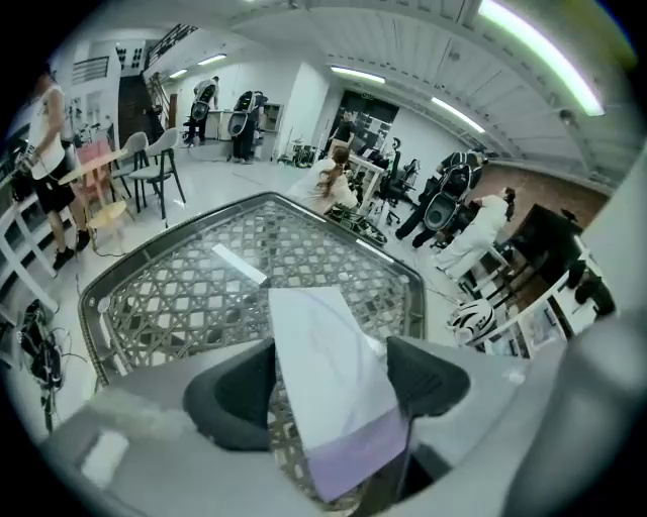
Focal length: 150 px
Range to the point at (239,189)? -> 1.745 meters
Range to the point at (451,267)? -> 1.859 meters
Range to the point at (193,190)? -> 1.442 meters
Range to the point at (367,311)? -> 0.309 meters
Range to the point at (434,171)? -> 3.319 meters
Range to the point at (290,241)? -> 0.374 meters
